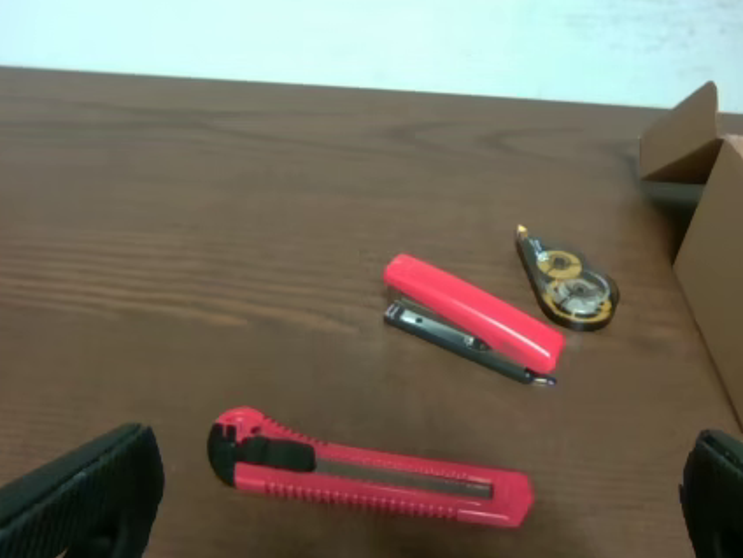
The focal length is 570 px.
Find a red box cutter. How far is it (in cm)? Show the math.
Location: (372, 471)
Endpoints: (207, 440), (526, 515)
Size in the image = sqrt((526 - 207)**2 + (515 - 440)**2) = 328 px
Real size ~ 14.3 cm
Depth = focal length * real size / size in the image = 570 * 14.3 / 328 = 24.9 cm
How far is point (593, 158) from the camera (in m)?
0.503
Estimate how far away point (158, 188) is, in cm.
43.1
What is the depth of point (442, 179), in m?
0.462
